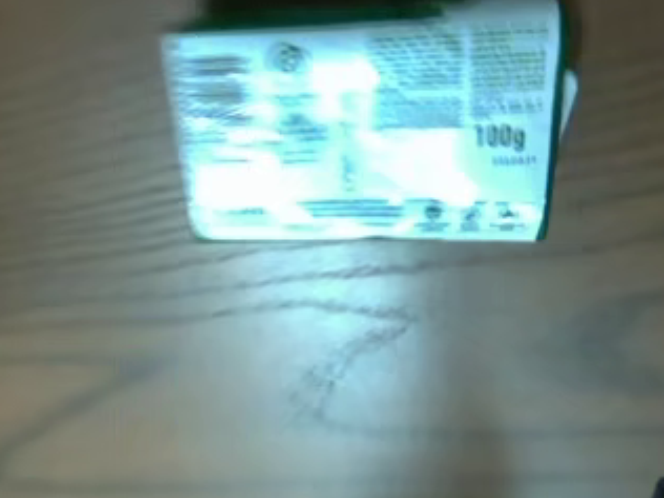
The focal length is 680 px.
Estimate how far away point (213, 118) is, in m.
0.159
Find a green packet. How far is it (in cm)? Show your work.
Location: (370, 122)
Edges: (363, 12), (388, 236)
Apparent span = sqrt((388 - 363)**2 + (236 - 12)**2) = 225 px
Real span ~ 5.2 cm
Depth = focal length * real span / apparent span = 680 * 5.2 / 225 = 15.7 cm
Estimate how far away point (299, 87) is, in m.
0.153
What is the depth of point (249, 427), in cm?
24.6
